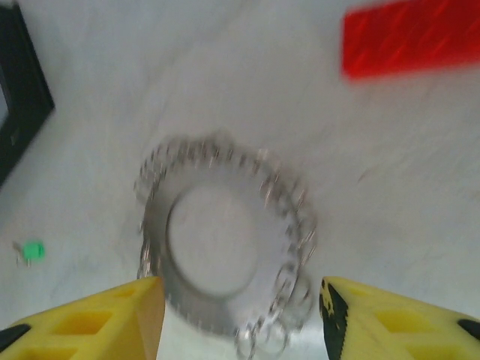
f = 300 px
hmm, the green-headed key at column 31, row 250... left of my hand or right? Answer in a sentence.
In this image, the green-headed key at column 31, row 250 sits on the gripper's left.
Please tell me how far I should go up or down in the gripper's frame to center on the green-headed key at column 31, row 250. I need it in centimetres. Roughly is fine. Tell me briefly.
The gripper should go 17 cm down.
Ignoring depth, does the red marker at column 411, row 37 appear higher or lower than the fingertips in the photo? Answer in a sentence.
In the photo, the red marker at column 411, row 37 appears higher than the fingertips.
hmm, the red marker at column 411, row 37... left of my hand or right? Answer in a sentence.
In this image, the red marker at column 411, row 37 sits on the gripper's right.
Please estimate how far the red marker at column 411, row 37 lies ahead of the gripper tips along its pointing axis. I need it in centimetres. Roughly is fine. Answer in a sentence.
The forward offset of the red marker at column 411, row 37 from the gripper's fingertips along the gripper's pointing direction is 8 cm.
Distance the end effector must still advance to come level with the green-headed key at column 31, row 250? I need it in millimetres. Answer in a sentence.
The approach depth from the fingertips to the green-headed key at column 31, row 250 is about 223 mm.
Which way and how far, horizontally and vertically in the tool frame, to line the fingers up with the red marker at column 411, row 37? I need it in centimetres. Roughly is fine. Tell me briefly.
The gripper should go 8 cm right and 7 cm up.
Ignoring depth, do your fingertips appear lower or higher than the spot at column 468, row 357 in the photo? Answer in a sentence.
The fingertips are higher in the photo.
